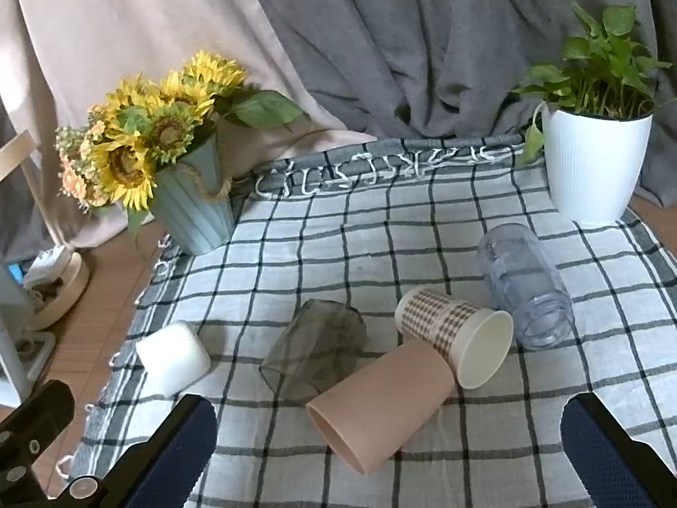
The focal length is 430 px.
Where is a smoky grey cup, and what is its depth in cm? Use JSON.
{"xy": [315, 349], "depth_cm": 42.7}
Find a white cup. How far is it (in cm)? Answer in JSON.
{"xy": [174, 356], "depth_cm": 39.1}
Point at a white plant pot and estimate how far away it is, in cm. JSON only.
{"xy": [596, 168], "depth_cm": 44.2}
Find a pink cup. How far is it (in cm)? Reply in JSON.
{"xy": [382, 406], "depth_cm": 30.6}
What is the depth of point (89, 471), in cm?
34.7
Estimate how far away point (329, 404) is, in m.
0.303
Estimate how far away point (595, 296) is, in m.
0.420
